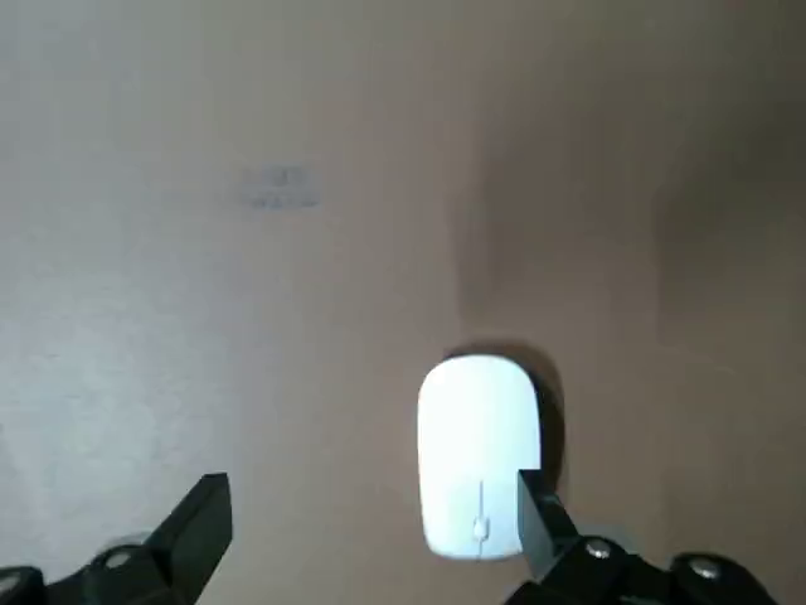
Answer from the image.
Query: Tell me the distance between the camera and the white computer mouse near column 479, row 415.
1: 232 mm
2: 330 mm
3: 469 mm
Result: 1
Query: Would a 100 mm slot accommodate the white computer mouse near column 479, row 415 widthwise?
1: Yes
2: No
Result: 1
